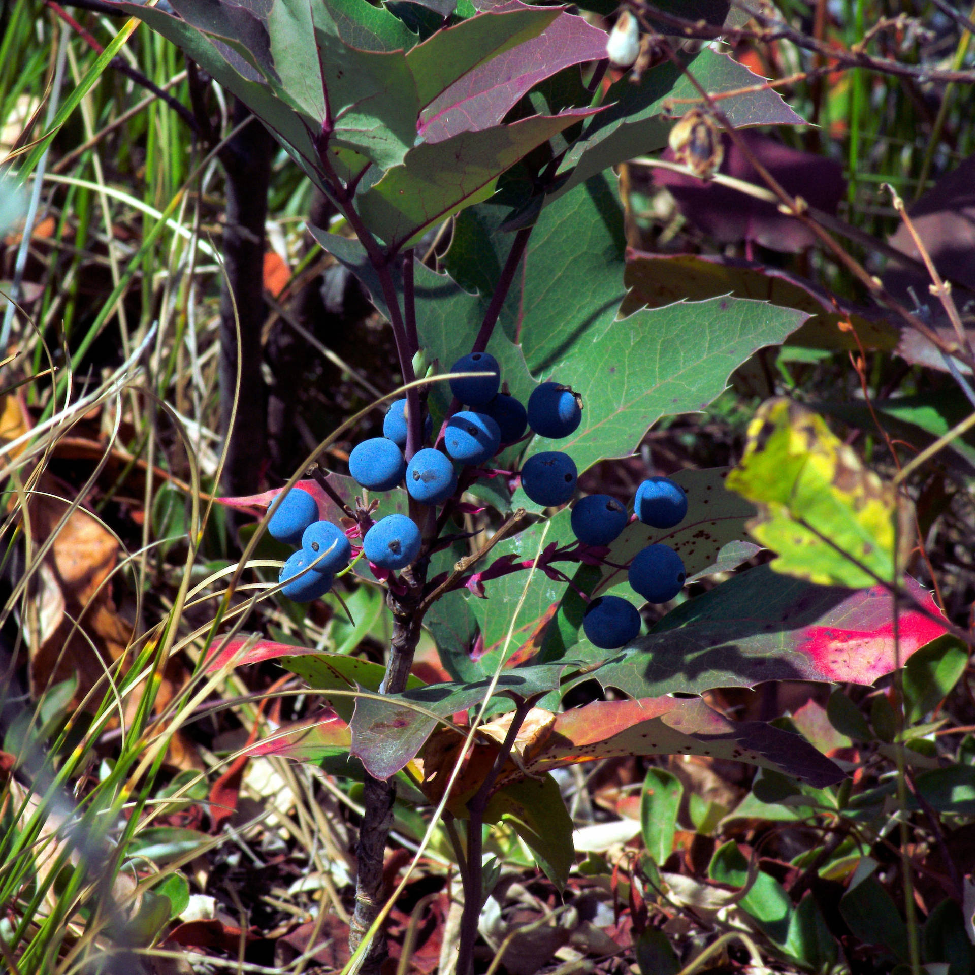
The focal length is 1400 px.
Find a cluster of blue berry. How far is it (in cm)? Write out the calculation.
Pixel: (441, 484)
Endpoints: (289, 492), (686, 507)
Size in pixels = sqrt((686 - 289)^2 + (507 - 492)^2) = 397 px
Actual size: about 6.5 cm
Distance = focal length * actual size / size in pixels = 1400 * 6.5 / 397 = 22.9 cm
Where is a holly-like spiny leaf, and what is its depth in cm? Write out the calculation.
Pixel: (772, 636)
Endpoints: (579, 653), (939, 615)
Size in pixels = sqrt((939 - 579)^2 + (653 - 615)^2) = 362 px
Actual size: about 5.7 cm
Distance = focal length * actual size / size in pixels = 1400 * 5.7 / 362 = 22.0 cm
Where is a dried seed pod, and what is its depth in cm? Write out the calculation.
Pixel: (697, 143)
Endpoints: (688, 112), (708, 177)
Size in pixels = sqrt((708 - 688)^2 + (177 - 112)^2) = 68 px
Actual size: about 1.0 cm
Distance = focal length * actual size / size in pixels = 1400 * 1.0 / 68 = 20.6 cm
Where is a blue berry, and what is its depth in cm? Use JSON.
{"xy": [610, 622], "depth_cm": 23.0}
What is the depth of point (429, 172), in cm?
20.8
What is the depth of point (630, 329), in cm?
24.7
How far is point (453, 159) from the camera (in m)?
0.207
